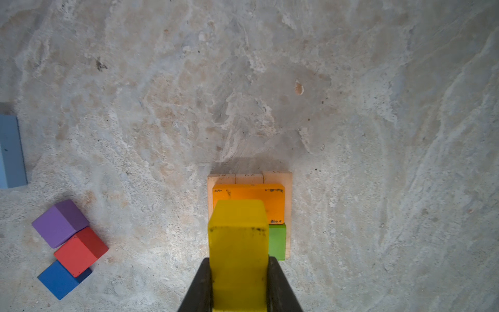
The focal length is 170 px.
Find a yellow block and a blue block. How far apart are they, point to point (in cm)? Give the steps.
Yellow block: pixel (238, 225), depth ≈ 8.1 cm
Blue block: pixel (58, 280), depth ≈ 16.8 cm
Gap in the image plane ≈ 19.0 cm
Depth gap = 16.8 − 8.1 = 8.7 cm
Total distance = √(gap in the image plane² + depth gap²) = √(19.0² + 8.7²) = 20.9 cm
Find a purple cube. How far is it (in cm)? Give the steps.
Position in the image: (63, 220)
Edges: (49, 209), (71, 236)
Size in the image = √((71 − 49)² + (236 − 209)²) = 35 px
Real size ≈ 3.0 cm
Distance = focal length × real size / size in the image = 170 × 3.0 / 35 = 14.6 cm
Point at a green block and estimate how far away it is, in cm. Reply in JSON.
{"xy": [276, 229], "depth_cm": 14.2}
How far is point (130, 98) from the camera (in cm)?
15.7
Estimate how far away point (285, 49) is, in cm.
15.1
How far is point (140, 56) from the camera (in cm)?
15.2
